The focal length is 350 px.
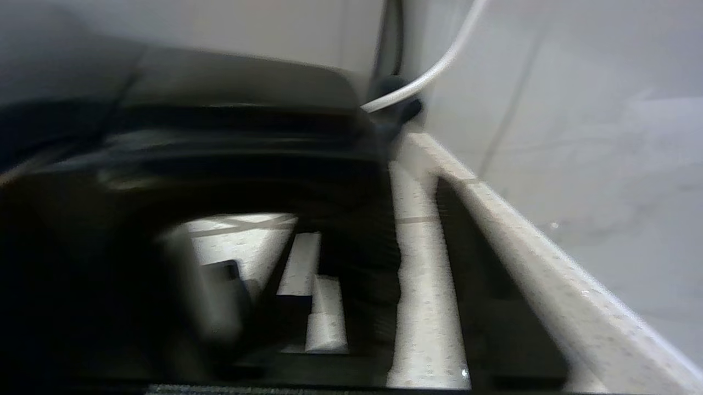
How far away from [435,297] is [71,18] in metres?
0.337

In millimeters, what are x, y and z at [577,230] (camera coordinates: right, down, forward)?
(155, 22, 243)

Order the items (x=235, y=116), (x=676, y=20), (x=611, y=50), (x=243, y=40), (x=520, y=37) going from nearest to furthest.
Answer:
(x=235, y=116) → (x=676, y=20) → (x=611, y=50) → (x=520, y=37) → (x=243, y=40)

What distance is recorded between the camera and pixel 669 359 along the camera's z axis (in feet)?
0.640

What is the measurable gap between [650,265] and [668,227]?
2.5 centimetres

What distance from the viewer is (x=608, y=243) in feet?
0.737

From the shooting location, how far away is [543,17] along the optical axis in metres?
0.245

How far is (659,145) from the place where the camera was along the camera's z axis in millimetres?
193

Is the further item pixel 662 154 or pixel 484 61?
pixel 484 61

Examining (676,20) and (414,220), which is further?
(414,220)

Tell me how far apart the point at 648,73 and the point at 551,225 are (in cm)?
11.3

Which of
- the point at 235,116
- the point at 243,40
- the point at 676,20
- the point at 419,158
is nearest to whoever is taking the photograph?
the point at 235,116

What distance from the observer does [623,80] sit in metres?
0.204

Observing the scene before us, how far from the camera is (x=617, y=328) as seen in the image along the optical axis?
0.697 ft

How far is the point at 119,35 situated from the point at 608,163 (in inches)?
14.13

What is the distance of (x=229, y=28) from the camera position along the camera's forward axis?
299mm

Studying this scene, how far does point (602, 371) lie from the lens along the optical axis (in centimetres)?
22.2

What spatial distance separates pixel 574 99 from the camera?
232mm

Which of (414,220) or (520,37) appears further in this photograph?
(414,220)

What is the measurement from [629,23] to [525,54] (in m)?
0.070

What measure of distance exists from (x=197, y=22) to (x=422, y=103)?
224 mm

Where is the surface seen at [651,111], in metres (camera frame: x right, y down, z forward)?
(0.166, -0.049, 0.194)

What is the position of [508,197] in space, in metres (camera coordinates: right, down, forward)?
(0.129, -0.002, 0.294)
